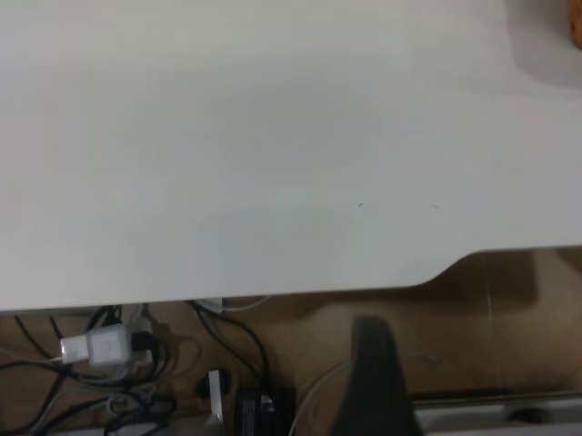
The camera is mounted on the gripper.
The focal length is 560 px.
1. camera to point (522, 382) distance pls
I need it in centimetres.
145.4 cm.
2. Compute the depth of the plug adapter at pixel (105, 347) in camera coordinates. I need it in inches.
54.9 in.
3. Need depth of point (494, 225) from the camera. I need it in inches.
17.8 in.
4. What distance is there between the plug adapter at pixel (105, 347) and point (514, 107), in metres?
1.207 m.
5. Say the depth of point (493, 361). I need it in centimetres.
146.4 cm.
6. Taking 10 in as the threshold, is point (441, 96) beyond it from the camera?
Yes.
